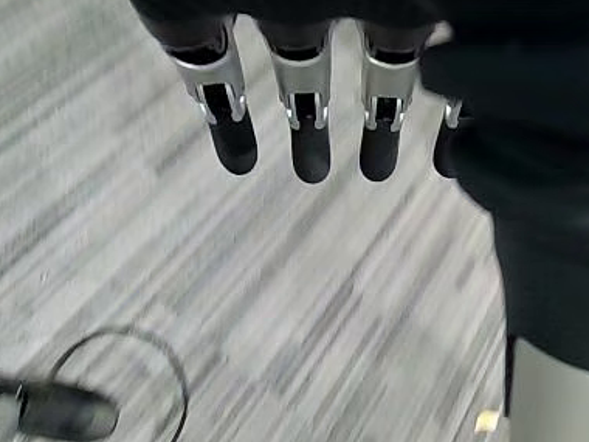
camera depth of the point at <180, 321> (centimeters): 66.7
camera depth of the point at <106, 303> (centimeters): 64.1
camera depth of the point at <244, 265> (centimeters): 71.9
camera depth of the point at <496, 441> (centimeters): 82.0
camera depth of the point at <377, 416> (centimeters): 74.0
camera depth of the point at <161, 388> (centimeters): 63.8
